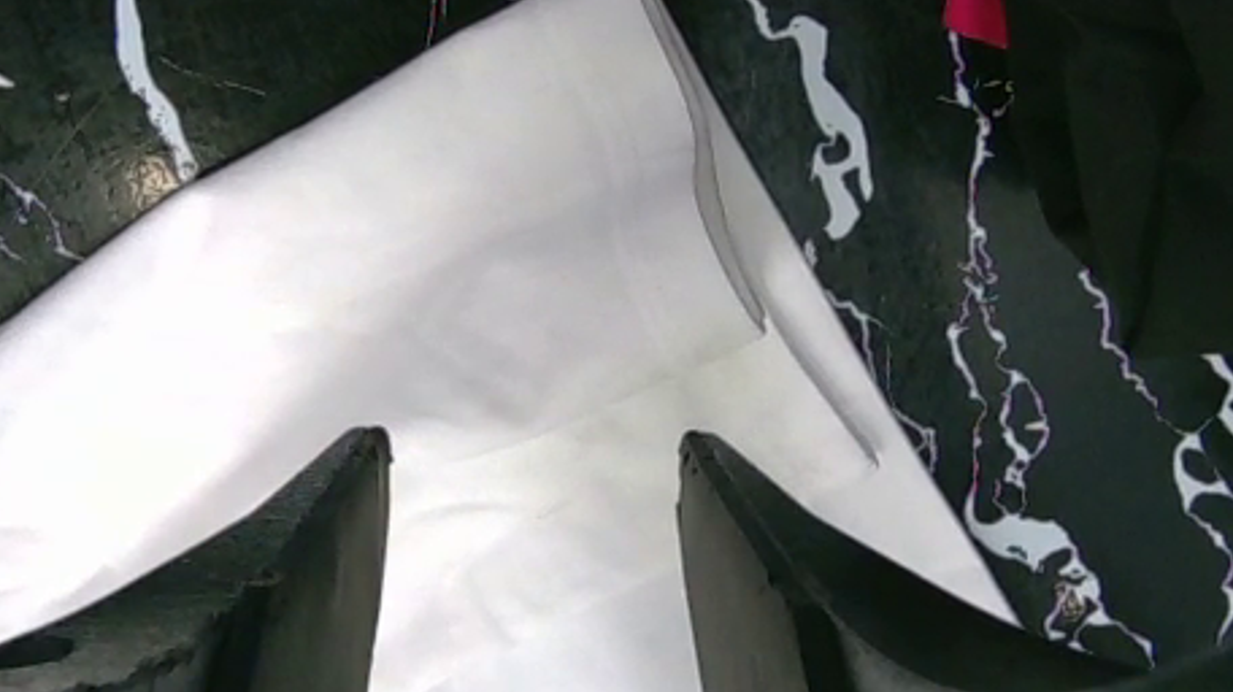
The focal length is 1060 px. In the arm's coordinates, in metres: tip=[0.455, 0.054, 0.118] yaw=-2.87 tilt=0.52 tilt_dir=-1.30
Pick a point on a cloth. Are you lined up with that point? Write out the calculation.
Cloth: at (520, 260)
Going straight down, the gripper lands at: (532, 270)
Gap right in the image ≈ -0.003 m
Gap up in the image ≈ 0.000 m
Image right, in the arm's axes = (cos(yaw), sin(yaw)) = (cos(-2.87), sin(-2.87)) = (-0.963, -0.268)
Image up, in the arm's axes = (-sin(yaw), cos(yaw)) = (0.268, -0.963)
Move = gap right · image right + gap up · image up = -0.003 · (-0.963, -0.268) + 0.000 · (0.268, -0.963) = (0.003, 0.001) m
Target = tip + move = (0.455, 0.054) + (0.003, 0.001) = (0.458, 0.055) m
Distance to move = √(0.003² + 0.001²) = 0.003 m
Lined up (within 0.02 m)? 0.003 < 0.02, so yes
